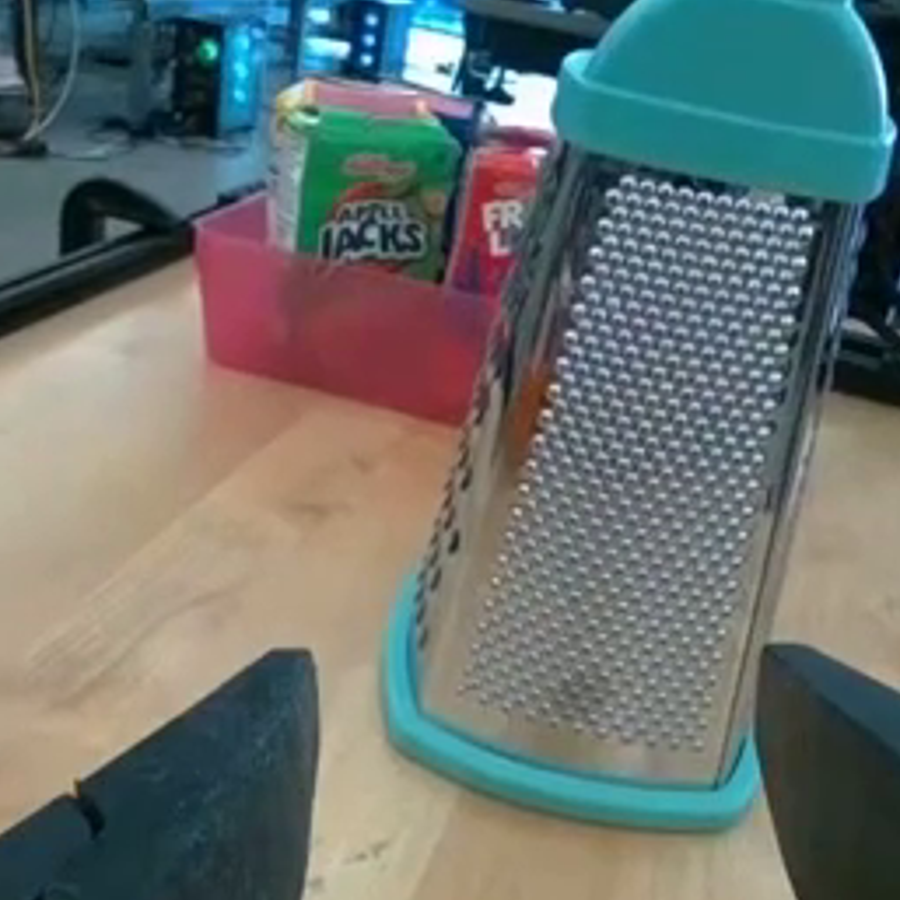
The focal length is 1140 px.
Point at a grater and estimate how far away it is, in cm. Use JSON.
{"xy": [583, 611], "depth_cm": 30.5}
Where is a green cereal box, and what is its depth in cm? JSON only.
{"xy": [365, 162], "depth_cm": 53.4}
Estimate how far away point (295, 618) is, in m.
0.385
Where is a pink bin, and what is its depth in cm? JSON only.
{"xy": [358, 334], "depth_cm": 54.3}
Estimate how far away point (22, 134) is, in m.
4.055
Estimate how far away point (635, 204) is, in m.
0.266
